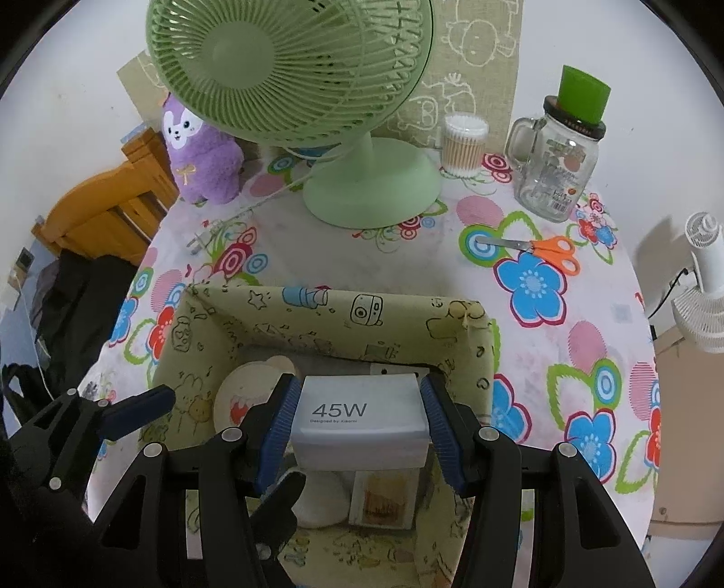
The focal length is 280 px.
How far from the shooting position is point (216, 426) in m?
0.173

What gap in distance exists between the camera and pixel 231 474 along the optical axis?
0.060 metres

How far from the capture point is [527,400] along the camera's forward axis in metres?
0.194

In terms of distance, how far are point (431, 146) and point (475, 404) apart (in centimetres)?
37.9

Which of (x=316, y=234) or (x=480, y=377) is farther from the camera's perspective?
(x=316, y=234)

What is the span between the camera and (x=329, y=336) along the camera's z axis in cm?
17.8

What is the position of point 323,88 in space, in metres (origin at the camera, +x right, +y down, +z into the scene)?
(-0.022, -0.132, 0.127)

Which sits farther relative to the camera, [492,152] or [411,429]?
[492,152]

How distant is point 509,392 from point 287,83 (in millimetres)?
275

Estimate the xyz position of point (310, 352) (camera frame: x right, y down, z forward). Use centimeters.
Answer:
(-3.8, 3.3, 21.0)

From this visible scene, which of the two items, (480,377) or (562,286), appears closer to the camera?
(480,377)

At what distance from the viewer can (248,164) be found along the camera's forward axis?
40.1cm

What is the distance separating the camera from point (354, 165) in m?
0.292

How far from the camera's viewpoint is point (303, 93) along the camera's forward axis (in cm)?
13.1

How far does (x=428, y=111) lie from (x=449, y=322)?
33.2 centimetres

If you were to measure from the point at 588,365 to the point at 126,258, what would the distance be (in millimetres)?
1108

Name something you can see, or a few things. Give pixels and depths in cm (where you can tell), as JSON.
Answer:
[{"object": "green cap", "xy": [583, 95]}, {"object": "flowered desk", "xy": [317, 235], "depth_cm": 30.1}, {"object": "orange label", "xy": [385, 500], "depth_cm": 15.5}]

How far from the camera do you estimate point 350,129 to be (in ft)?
0.596
